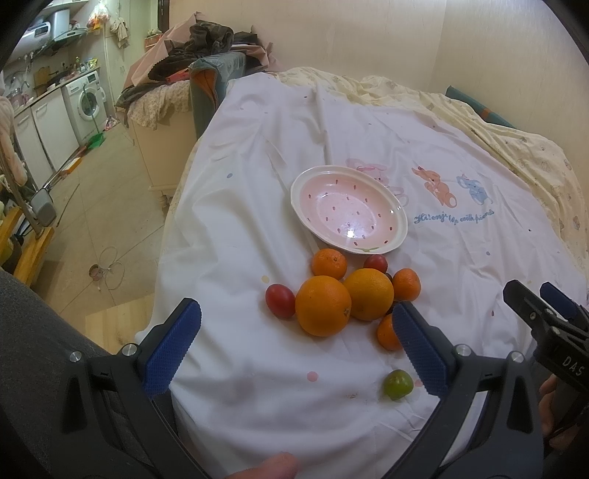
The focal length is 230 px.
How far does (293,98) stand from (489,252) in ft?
2.357

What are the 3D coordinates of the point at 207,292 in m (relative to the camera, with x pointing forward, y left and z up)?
(0.227, 0.095, -0.060)

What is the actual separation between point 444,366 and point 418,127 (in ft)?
2.913

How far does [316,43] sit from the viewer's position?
1.163 m

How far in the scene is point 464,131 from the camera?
77.1 cm

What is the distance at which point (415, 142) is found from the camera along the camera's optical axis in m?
0.584

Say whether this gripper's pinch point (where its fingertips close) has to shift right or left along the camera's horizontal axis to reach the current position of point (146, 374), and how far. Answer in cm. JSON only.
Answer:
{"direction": "left", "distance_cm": 5.0}

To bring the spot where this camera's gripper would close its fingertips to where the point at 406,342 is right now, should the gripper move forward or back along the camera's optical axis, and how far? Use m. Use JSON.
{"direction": "back", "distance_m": 0.044}

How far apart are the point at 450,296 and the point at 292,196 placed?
281 mm

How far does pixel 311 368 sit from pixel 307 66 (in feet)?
5.683

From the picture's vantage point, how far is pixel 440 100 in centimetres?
100.0

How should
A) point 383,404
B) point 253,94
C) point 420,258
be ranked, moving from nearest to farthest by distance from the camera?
point 383,404 < point 420,258 < point 253,94

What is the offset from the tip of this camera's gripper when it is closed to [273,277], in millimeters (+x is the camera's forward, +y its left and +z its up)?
(132, 26, -13)

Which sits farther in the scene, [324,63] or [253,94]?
[324,63]

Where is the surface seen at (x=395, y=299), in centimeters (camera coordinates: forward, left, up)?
(26.4, -12.8, -8.0)

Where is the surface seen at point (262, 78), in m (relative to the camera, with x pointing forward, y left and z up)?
(0.631, 0.113, 0.537)

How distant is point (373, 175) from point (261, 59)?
774mm

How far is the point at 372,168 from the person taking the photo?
46.5cm

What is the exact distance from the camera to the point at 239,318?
0.218 meters

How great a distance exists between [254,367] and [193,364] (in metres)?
0.059

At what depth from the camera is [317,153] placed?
1.521 feet

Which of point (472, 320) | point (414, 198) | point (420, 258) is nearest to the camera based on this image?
point (472, 320)

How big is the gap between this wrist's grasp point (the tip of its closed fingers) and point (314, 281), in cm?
9.4

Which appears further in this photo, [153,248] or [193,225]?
[153,248]

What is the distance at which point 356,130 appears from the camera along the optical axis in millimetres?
581

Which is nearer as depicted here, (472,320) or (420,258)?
(472,320)

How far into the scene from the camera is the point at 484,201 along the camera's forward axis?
0.430 meters
